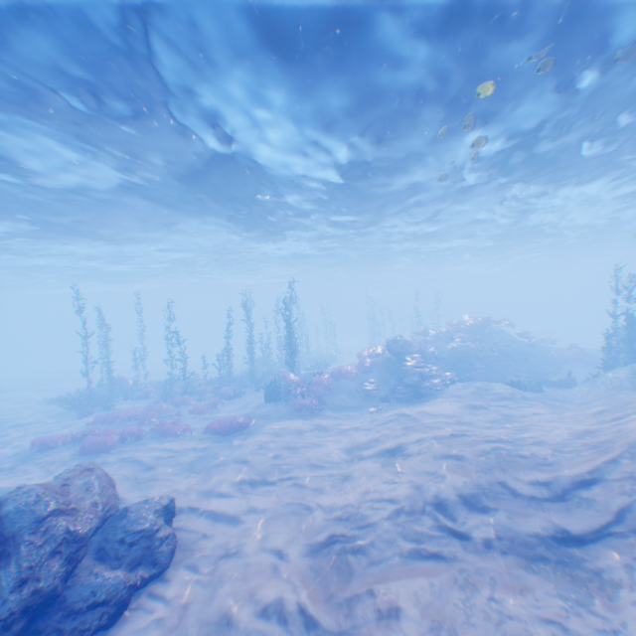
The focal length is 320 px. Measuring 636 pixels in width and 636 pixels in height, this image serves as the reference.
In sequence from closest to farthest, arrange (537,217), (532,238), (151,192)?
1. (151,192)
2. (537,217)
3. (532,238)

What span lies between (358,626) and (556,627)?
301 cm

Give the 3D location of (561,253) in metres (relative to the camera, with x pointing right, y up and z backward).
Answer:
(37.64, 9.89, -49.06)

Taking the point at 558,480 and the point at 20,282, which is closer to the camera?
the point at 558,480

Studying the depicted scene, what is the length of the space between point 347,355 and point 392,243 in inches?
631

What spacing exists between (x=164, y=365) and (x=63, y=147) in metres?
36.2

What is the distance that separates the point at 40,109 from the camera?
1023cm

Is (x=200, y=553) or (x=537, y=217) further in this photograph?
(x=537, y=217)

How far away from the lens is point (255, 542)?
784 centimetres

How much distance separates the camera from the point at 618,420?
9.36m

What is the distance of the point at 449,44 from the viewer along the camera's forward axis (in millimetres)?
8664

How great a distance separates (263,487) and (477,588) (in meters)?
6.70

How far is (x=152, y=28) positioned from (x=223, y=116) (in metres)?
3.54

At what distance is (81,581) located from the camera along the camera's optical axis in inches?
238

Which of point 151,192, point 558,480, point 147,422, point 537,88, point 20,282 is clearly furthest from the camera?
point 20,282

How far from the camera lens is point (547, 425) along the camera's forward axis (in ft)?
36.3

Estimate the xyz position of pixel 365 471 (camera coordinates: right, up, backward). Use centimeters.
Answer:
(152, -493, -1021)

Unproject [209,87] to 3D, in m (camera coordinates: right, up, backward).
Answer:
(-3.33, 7.04, -9.73)

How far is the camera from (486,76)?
9953mm

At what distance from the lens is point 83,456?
14.0 metres

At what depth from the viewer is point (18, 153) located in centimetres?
1262

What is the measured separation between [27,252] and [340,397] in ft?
100
